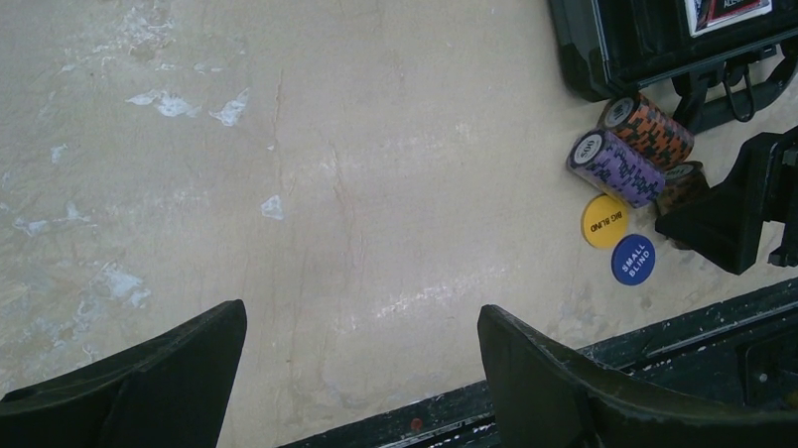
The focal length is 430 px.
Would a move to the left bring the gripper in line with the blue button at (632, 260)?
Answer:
no
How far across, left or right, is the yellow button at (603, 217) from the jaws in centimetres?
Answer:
right: 20.4
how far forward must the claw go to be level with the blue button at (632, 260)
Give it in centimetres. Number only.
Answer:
16.8
